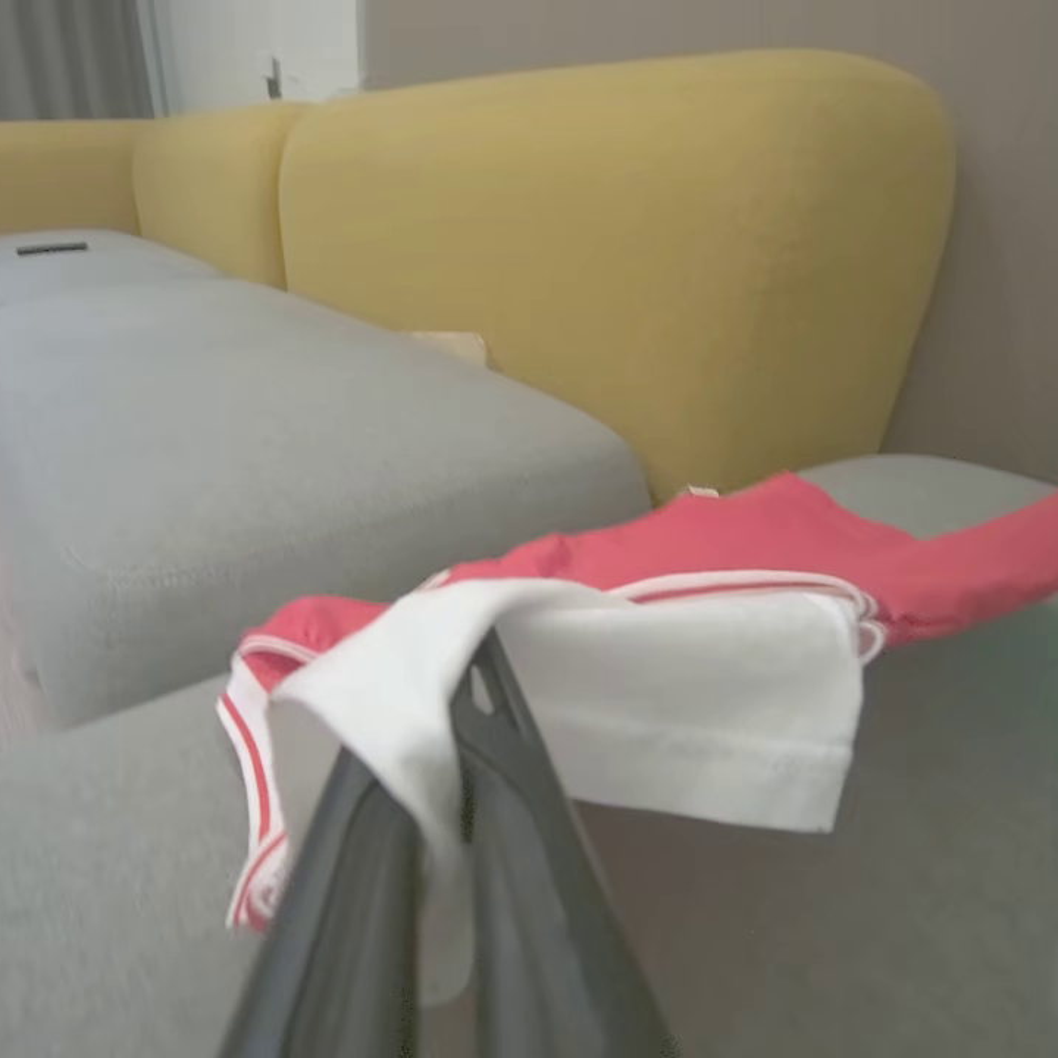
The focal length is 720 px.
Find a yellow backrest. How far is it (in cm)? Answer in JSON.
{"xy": [661, 218], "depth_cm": 68.7}
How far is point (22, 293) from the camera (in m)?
1.269
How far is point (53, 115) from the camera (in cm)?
282.8
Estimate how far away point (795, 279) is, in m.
0.631
